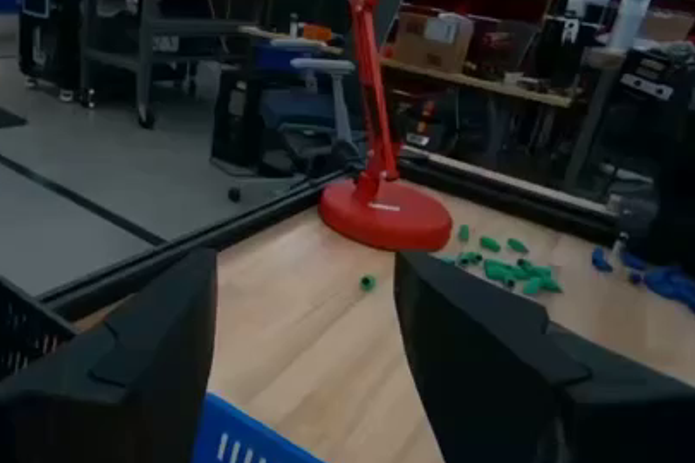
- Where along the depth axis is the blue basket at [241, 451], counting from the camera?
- 0.239 m
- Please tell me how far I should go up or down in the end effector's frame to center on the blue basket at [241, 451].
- Down 0.136 m
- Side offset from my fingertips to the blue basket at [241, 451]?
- Left 0.021 m
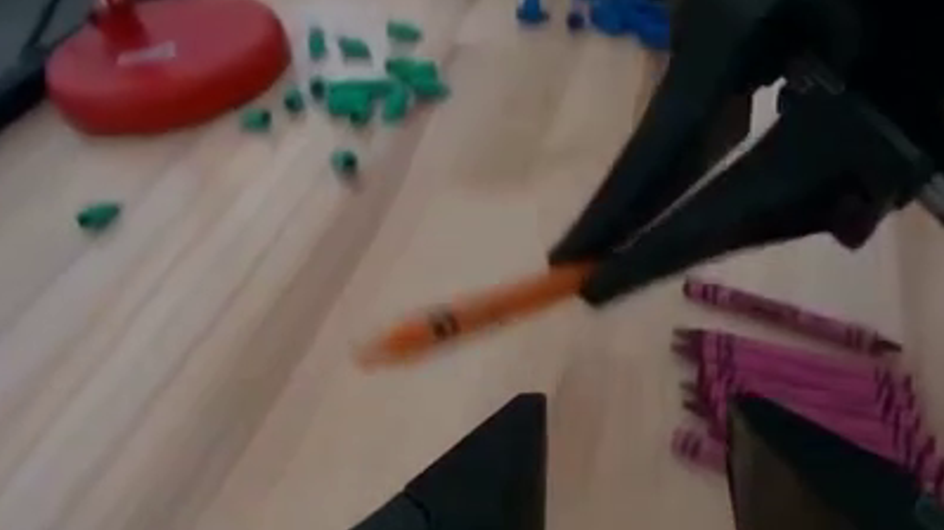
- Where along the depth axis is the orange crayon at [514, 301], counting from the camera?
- 0.182 m
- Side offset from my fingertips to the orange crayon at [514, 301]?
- Left 0.026 m
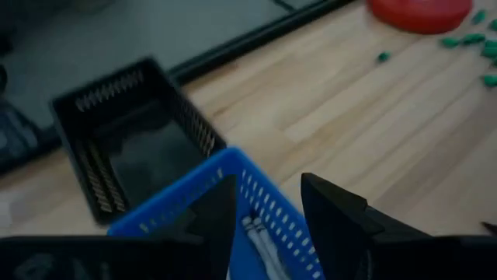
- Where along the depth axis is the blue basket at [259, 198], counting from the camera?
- 0.206 m
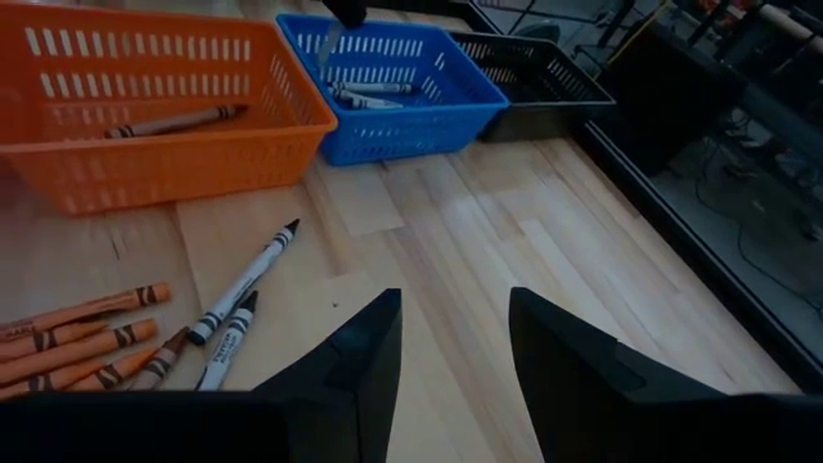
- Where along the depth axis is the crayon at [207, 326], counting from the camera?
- 0.196 m
